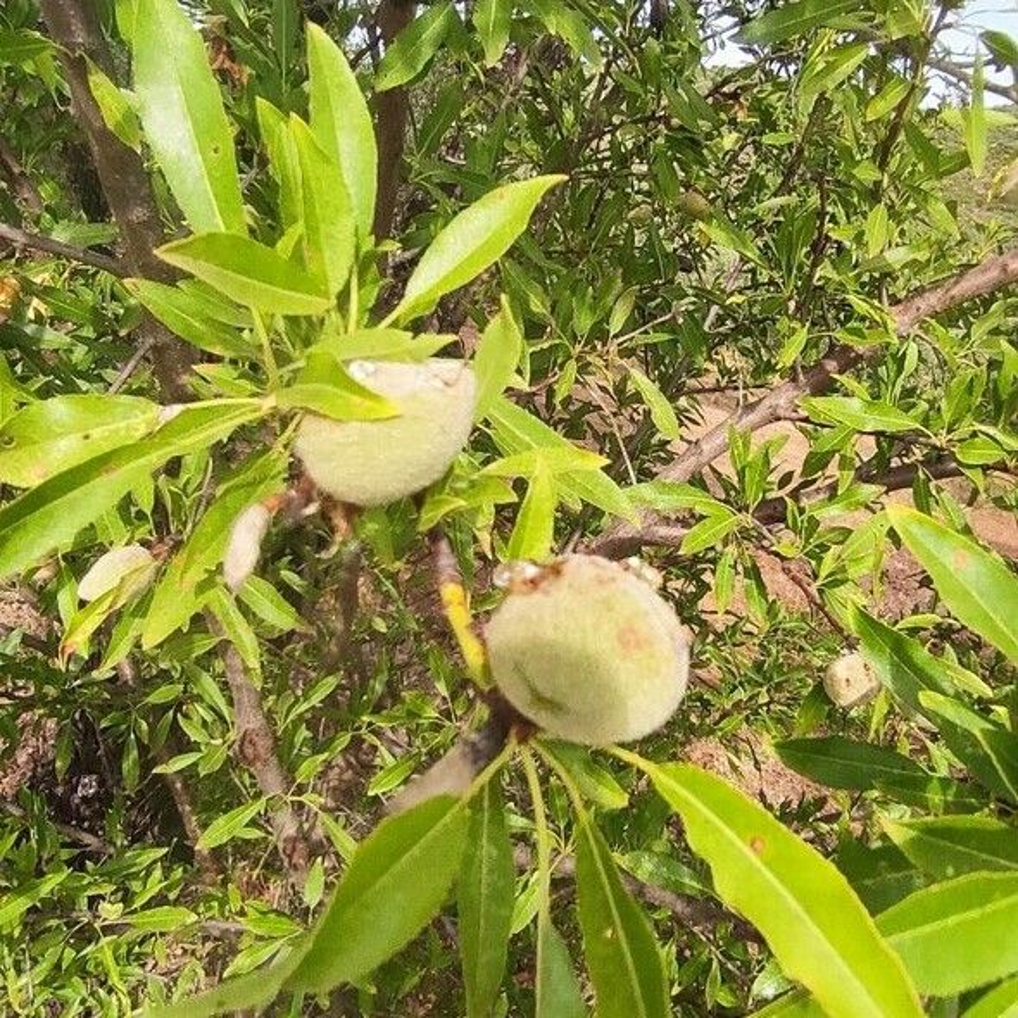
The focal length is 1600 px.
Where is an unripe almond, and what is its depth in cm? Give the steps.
Pixel: (589, 653)
Endpoints: (496, 611), (682, 694)
Apparent size = √((682 - 496)² + (694 - 611)²) = 204 px
Actual size ≈ 3.5 cm
Depth = focal length · actual size / apparent size = 1600 · 3.5 / 204 = 27.5 cm
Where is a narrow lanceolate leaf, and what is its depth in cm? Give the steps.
Pixel: (342, 123)
Endpoints: (314, 25), (370, 233)
Apparent size = √((370 - 314)² + (233 - 25)²) = 215 px
Actual size ≈ 4.4 cm
Depth = focal length · actual size / apparent size = 1600 · 4.4 / 215 = 32.7 cm
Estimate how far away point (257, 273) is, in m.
0.290
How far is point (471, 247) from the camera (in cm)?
32.7
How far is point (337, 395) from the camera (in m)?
0.278
